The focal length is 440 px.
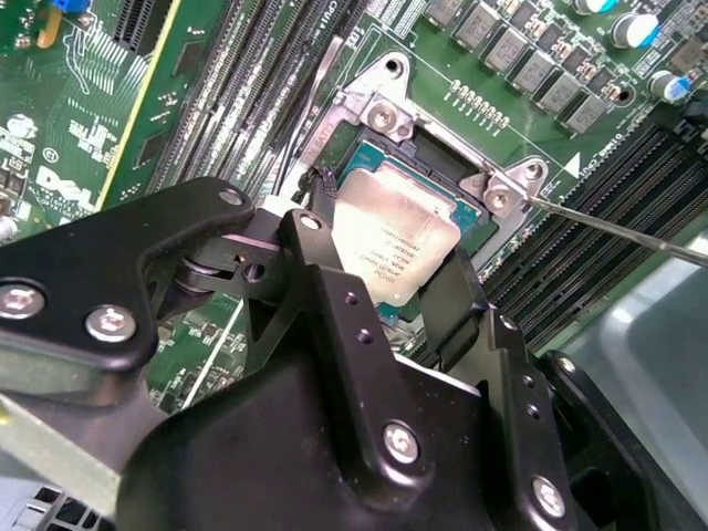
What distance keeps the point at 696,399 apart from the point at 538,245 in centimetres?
6.5

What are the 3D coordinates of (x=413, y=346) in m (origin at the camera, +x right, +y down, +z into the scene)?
(0.025, 0.035, 0.182)

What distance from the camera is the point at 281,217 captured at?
0.401 feet

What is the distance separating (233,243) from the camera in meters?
0.104

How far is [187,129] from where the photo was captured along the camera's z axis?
140 millimetres

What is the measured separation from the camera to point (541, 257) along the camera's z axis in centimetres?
15.8

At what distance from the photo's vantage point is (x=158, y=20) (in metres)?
0.123

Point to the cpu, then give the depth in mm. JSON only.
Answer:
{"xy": [393, 238], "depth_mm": 150}

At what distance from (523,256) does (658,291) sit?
0.051m

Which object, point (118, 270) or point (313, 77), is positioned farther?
point (313, 77)

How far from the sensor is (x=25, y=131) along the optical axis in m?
0.146

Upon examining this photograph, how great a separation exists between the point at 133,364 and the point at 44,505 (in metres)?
0.221

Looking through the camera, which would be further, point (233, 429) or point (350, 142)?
point (350, 142)

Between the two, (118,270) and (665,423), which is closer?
(118,270)

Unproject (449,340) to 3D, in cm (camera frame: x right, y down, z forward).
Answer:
(3.0, 2.4, 13.6)

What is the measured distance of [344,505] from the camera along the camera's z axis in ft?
0.192

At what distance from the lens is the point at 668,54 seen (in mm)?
124

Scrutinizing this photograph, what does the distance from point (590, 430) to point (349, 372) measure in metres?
0.068
